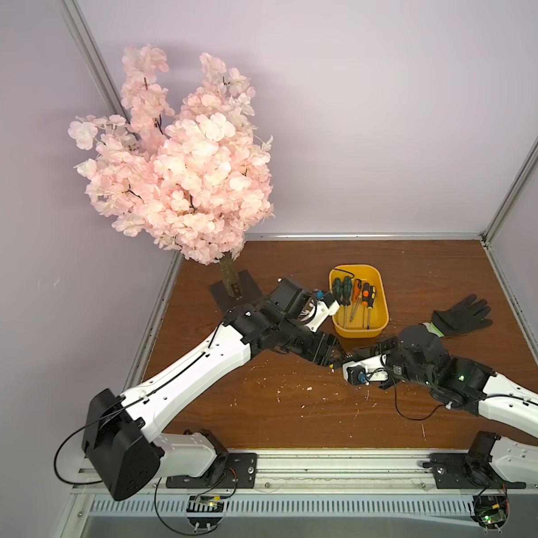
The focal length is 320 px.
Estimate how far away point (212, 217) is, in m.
0.618
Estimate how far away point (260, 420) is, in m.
0.829
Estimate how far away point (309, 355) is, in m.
0.649
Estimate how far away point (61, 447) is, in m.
0.413
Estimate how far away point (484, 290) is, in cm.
109.7
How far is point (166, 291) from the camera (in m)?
1.139
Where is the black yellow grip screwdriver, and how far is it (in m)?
(372, 290), 1.041 m
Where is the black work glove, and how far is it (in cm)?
(469, 314), 100.2 cm
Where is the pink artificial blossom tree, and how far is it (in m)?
(192, 178), 0.591 m
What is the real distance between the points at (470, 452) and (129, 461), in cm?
64.0
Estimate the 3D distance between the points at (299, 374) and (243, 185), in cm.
54.3
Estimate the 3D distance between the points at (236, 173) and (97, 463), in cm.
48.4
